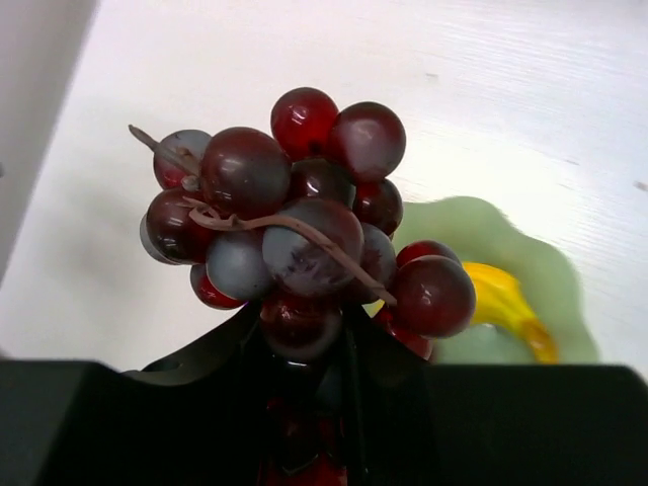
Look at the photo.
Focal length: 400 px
<question>need distance pixel (408, 119) to the bowl near (468, 235)
(in centimetres) Number only.</question>
<answer>12.4</answer>
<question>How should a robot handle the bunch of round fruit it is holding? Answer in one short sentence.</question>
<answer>Hold it with a gentle but steady grip so the fruit isn't squashed or pulled off the stem.</answer>
<question>Taking 10 centimetres as the threshold, is the bowl near (468, 235) beyond it from the camera?</question>
<answer>Yes</answer>
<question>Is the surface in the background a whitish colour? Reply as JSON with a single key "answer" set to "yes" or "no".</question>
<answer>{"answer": "yes"}</answer>
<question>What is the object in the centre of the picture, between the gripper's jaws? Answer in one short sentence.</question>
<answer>It is a bunch of dark red grapes.</answer>
